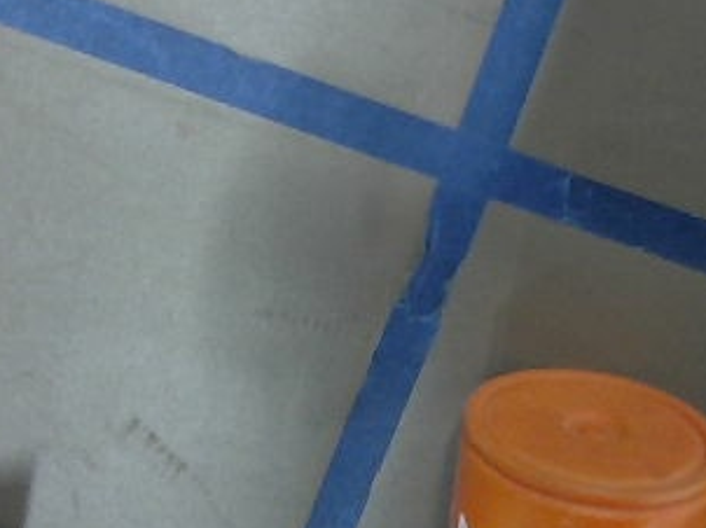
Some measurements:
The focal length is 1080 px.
Operator: Looking at this photo, what's the depth of point column 307, row 204 (cm)? Reply in plain English.
Robot: Point column 307, row 204 sits about 20.5 cm away.
Operator: how far is it point column 127, row 335 to point column 24, row 169
In cm, please. Reply in plain English.
Robot: Close to 3.7 cm.
Operator: Camera distance of point column 410, row 517 (cm)? Reply in plain English.
Robot: 22.6 cm.
